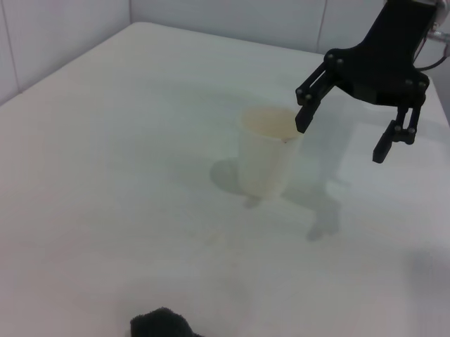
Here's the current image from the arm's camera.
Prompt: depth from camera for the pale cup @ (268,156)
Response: Somewhere near 16.3 inches.

